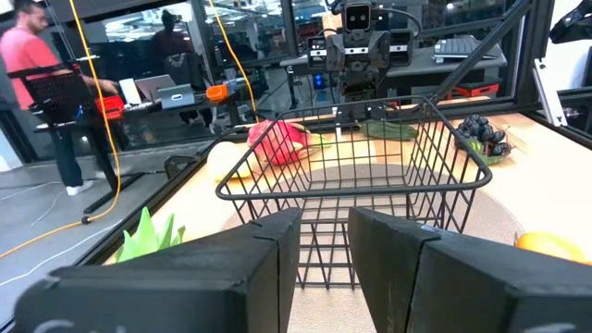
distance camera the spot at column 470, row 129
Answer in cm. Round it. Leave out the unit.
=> 54
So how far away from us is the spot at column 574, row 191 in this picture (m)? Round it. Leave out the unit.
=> 0.40
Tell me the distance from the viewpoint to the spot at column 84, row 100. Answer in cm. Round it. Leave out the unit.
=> 213
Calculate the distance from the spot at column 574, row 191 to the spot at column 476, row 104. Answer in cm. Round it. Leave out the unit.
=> 40
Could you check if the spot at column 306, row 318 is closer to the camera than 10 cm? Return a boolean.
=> false
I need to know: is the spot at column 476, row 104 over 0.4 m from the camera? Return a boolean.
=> true
